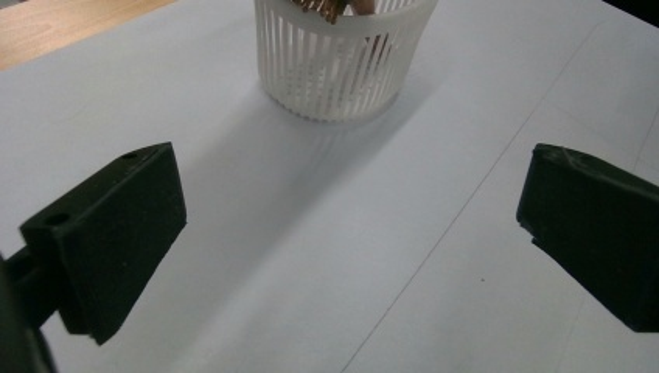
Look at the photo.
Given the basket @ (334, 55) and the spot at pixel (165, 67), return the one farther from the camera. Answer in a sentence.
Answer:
Of the basket @ (334, 55) and the spot at pixel (165, 67), the more distant from the viewpoint is the spot at pixel (165, 67).
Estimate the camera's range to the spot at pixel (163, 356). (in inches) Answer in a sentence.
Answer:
The spot at pixel (163, 356) has a depth from the camera of 6.5 in.
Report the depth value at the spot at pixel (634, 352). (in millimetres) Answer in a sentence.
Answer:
Along the camera's viewing axis, the spot at pixel (634, 352) is 203 mm out.
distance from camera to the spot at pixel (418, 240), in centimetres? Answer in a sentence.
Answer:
The z-distance from the camera to the spot at pixel (418, 240) is 21.8 cm.
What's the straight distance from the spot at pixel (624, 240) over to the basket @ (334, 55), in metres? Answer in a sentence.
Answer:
The distance separating the spot at pixel (624, 240) and the basket @ (334, 55) is roughly 0.166 m.
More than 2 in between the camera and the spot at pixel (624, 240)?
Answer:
Yes
